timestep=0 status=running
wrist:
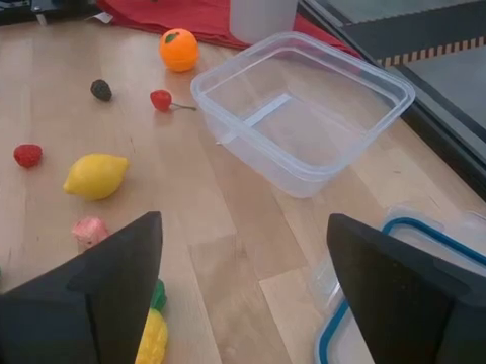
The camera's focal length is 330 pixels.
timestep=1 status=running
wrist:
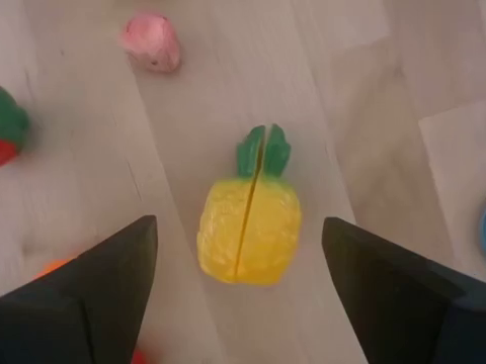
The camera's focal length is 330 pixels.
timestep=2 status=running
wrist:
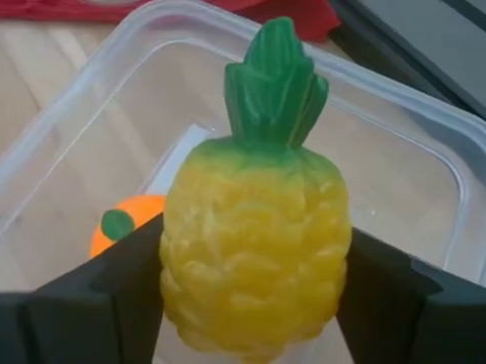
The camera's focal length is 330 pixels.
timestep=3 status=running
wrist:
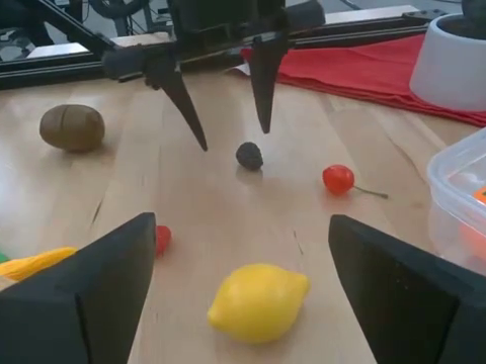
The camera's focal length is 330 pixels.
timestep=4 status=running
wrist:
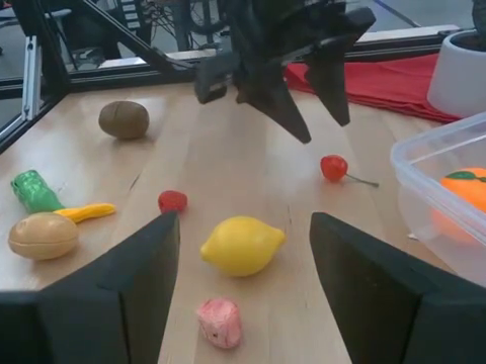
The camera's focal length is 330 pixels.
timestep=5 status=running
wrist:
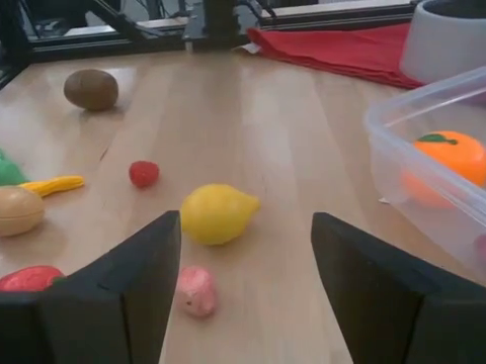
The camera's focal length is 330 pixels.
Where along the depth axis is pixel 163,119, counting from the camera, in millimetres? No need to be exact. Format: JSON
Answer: {"result_mm": 384}
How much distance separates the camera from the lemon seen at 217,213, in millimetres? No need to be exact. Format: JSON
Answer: {"result_mm": 224}
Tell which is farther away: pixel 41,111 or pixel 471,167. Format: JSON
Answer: {"result": "pixel 41,111"}
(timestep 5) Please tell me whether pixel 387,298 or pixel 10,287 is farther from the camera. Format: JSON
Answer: {"result": "pixel 10,287"}
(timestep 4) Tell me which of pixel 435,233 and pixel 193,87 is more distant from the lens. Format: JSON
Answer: {"result": "pixel 193,87"}
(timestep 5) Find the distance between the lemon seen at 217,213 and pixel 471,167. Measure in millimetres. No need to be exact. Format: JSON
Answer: {"result_mm": 172}
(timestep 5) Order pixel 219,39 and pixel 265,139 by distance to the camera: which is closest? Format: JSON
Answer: {"result": "pixel 265,139"}
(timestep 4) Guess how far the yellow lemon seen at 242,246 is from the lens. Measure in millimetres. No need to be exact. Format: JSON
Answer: {"result_mm": 231}
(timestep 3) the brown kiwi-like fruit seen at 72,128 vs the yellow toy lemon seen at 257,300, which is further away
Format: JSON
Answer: {"result": "brown kiwi-like fruit"}
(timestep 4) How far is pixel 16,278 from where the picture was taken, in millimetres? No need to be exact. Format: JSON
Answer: {"result_mm": 263}
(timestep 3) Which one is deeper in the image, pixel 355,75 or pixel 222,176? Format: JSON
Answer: {"result": "pixel 355,75"}
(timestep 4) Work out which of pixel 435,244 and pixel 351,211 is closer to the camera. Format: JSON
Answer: {"result": "pixel 435,244"}
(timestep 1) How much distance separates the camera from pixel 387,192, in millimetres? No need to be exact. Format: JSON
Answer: {"result_mm": 191}
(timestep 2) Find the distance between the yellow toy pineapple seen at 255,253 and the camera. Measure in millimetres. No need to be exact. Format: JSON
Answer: {"result_mm": 69}
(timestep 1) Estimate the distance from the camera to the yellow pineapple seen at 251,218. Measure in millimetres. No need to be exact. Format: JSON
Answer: {"result_mm": 144}
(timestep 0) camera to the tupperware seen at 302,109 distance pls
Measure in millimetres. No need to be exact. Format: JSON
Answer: {"result_mm": 413}
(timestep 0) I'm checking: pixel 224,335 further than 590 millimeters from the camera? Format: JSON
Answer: {"result": false}
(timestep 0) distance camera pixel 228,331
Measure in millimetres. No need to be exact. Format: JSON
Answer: {"result_mm": 249}
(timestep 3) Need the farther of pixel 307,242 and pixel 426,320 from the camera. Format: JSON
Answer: {"result": "pixel 307,242"}
